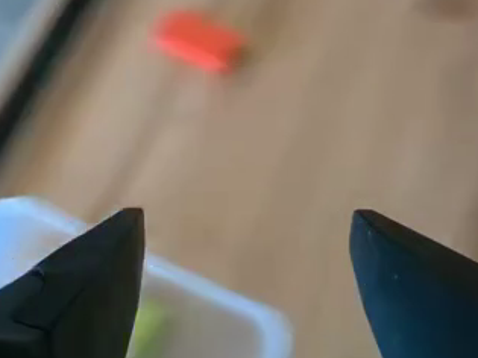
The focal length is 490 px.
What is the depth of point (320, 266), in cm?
32.7
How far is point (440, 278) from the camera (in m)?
0.074
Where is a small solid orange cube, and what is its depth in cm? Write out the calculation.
Pixel: (193, 38)
Endpoints: (159, 22), (235, 56)
Size in pixels = √((235 - 159)² + (56 - 22)²) = 83 px
Physical size ≈ 6.6 cm
Depth = focal length · physical size / size in pixels = 490 · 6.6 / 83 = 39.0 cm
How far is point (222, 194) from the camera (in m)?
0.347
